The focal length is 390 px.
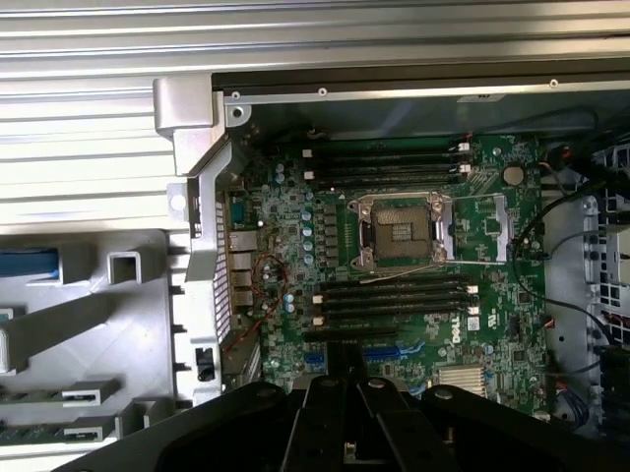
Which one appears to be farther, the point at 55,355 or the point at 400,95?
the point at 55,355

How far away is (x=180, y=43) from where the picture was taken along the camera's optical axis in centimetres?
38.2

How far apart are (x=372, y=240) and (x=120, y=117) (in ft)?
0.91

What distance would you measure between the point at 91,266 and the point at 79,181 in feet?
0.28

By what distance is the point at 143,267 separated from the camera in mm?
349

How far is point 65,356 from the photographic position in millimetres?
381

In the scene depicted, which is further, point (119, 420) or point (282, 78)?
point (119, 420)

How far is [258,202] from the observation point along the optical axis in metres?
0.37

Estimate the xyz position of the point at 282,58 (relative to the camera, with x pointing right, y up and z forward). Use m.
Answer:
(-0.032, 0.181, 0.384)

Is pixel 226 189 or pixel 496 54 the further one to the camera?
pixel 496 54

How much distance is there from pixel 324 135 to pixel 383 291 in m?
0.16

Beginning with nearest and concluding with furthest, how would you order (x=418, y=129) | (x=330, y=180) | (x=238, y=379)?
(x=238, y=379)
(x=418, y=129)
(x=330, y=180)

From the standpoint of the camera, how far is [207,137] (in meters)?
0.22

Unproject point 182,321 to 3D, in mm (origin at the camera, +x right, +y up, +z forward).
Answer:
(-133, -82, 390)

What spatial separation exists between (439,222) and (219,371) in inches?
9.63

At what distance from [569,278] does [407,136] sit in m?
0.22

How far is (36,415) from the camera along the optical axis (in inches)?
14.77

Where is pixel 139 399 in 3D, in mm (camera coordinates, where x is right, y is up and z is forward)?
(-176, -160, 385)

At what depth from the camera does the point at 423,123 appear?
32.2cm

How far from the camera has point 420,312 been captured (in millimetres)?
375

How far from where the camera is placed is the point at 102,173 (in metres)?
0.38

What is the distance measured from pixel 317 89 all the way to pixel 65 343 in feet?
1.15

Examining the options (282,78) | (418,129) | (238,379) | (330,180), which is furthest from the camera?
(330,180)
